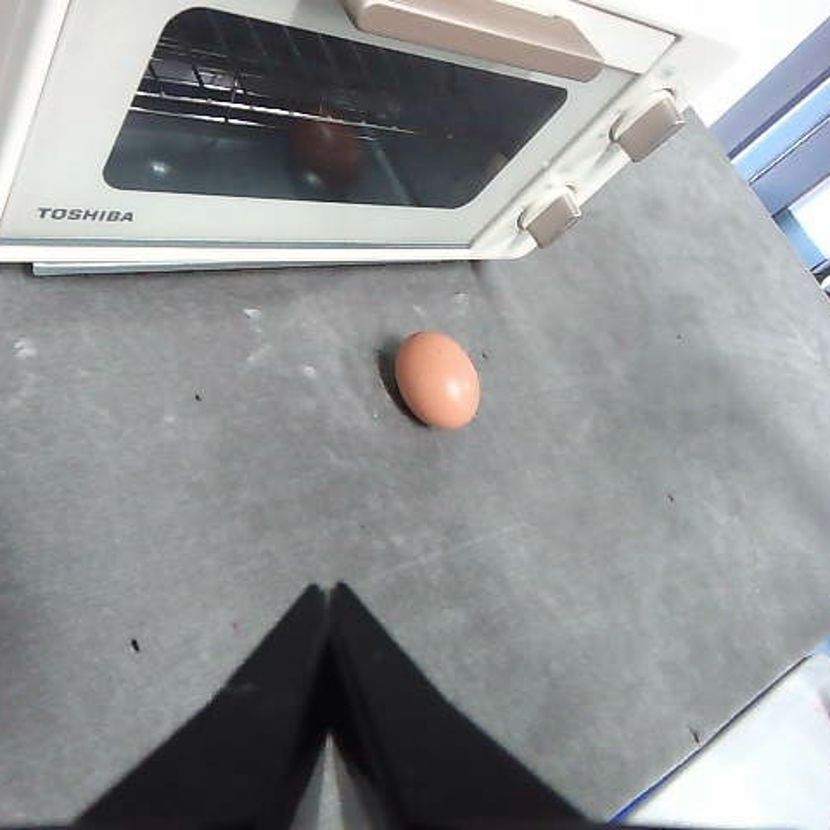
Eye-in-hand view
Point to the oven, then give the depth in centimeters. If it isn't there, say 'missing'. <6, 121>, 27.1 centimeters
